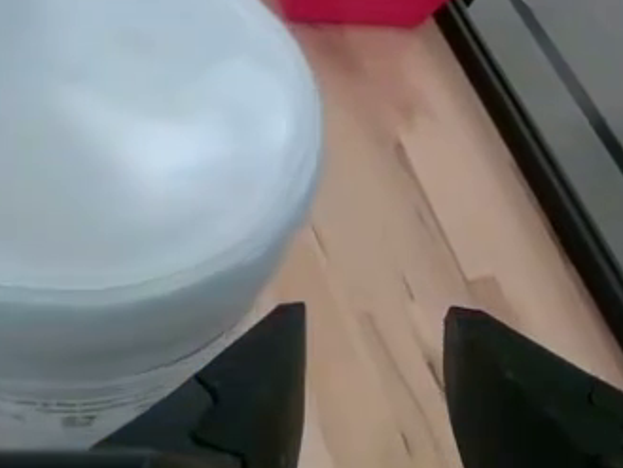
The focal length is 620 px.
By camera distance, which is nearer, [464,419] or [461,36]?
[464,419]

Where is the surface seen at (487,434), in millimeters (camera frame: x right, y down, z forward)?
(24, 28, 85)

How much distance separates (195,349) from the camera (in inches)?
5.10

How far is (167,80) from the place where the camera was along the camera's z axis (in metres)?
0.133

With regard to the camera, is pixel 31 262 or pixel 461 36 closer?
pixel 31 262

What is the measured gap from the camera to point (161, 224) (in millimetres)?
115

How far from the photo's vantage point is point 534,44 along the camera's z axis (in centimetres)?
218.5

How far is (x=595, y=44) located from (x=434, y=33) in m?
2.116

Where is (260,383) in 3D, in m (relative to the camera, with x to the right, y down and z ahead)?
(-0.006, 0.018, 0.074)

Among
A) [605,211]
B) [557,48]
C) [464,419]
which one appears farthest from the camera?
[557,48]

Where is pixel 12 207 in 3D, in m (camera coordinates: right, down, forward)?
(-0.052, -0.005, 0.107)

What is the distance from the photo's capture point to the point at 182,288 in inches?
4.37

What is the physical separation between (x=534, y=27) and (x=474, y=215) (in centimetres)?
207.5

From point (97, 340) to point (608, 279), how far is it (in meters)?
0.400

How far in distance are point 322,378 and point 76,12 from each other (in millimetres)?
247

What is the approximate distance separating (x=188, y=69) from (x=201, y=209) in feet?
0.118

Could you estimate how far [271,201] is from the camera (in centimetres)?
12.4

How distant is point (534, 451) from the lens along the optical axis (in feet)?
0.234

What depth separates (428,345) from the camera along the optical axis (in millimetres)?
370

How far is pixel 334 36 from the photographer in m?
0.486

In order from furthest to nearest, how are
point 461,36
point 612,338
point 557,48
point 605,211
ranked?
1. point 557,48
2. point 605,211
3. point 461,36
4. point 612,338

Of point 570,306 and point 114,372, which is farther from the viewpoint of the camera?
point 570,306

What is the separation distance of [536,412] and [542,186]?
1.385 ft
